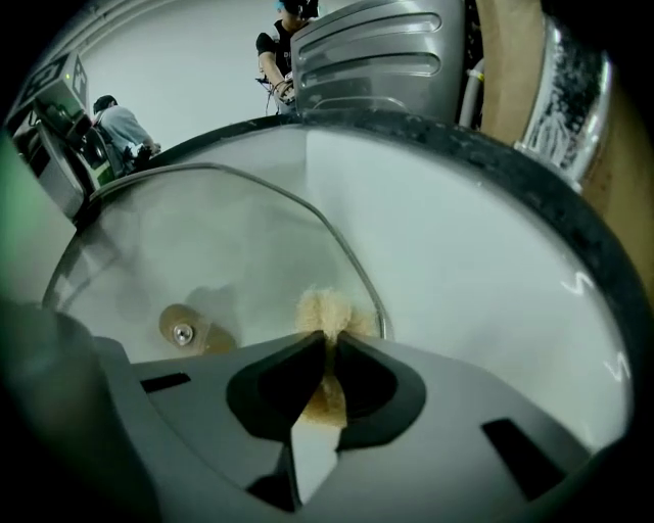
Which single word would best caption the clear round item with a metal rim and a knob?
Lid
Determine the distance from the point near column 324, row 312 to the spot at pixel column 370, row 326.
Straight line: 3.7 centimeters.
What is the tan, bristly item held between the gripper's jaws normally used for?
Scrubbing or brushing
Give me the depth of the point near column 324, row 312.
It's 11.3 centimeters away.
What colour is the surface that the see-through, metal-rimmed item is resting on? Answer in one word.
White
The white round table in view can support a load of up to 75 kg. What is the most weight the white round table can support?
The white round table can support up to 75 kg.
